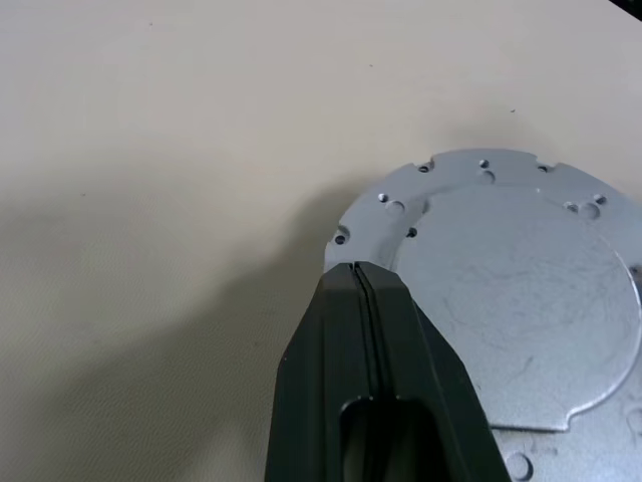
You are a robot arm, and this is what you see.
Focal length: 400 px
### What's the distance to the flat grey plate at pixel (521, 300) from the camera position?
About 9.1 centimeters

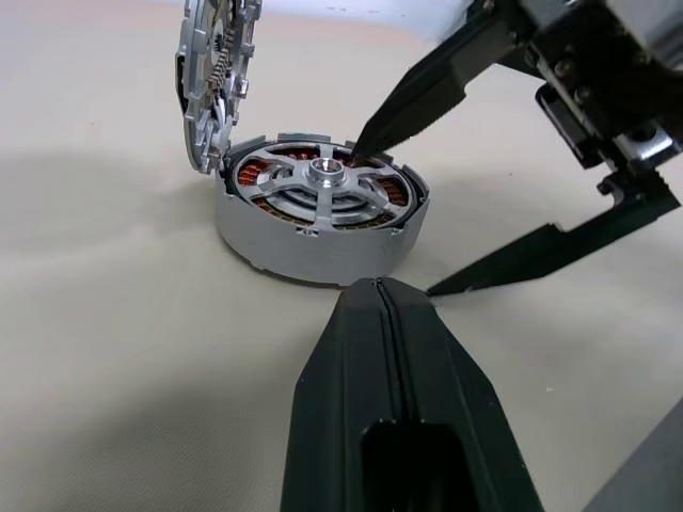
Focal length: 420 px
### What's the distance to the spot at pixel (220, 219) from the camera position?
About 17.2 centimeters

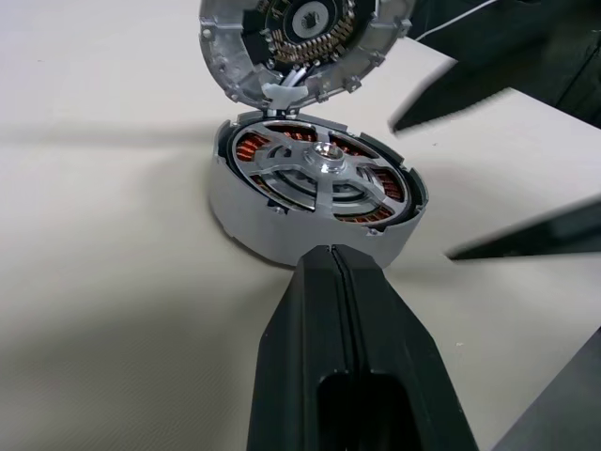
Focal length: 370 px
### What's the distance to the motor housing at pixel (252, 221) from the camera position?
About 13.5 centimeters

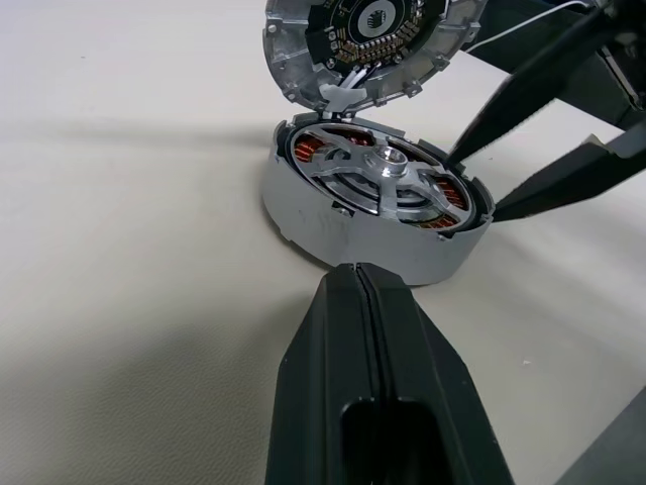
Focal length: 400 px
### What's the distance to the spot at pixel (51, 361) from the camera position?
About 9.3 centimeters

